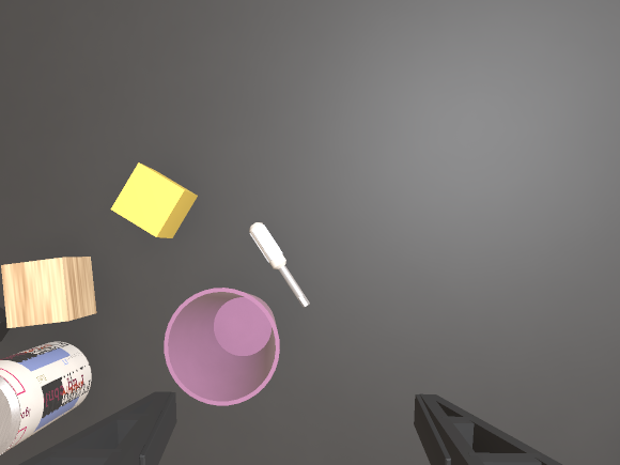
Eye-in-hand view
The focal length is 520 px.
Operator: Find the depth of the cube at (48, 291). I need it in meters.
Robot: Approximately 0.431 meters.
Operator: What is the distance between the screwdriver at (276, 258) and the can at (9, 400), measured point to point, in meters?
Robot: The distance is about 0.231 meters.
Operator: Give me the range from the camera to the screwdriver at (276, 258). I need it in meters.
Robot: 0.466 meters.
Operator: Find out if the cup at (221, 345) is farther than 0.2 meters from the camera
(yes/no)
Robot: yes
Operator: Report the depth value at the block at (154, 202). I need it in meters.
Robot: About 0.438 meters.
Operator: Please tell me the depth of the can at (9, 400) as seen from the camera. I need it in meters.
Robot: I'd estimate 0.360 meters.
